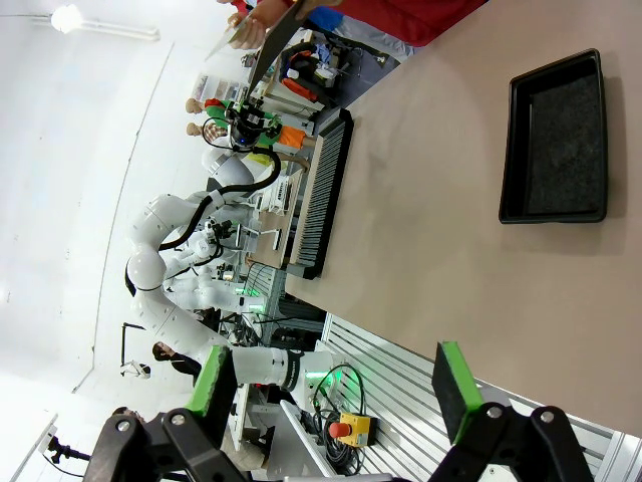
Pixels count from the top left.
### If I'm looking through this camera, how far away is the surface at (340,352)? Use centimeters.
106.0 centimeters

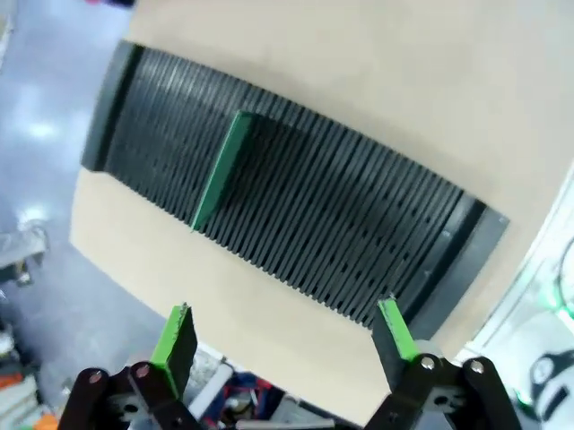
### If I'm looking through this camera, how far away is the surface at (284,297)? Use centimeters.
37.2 centimeters

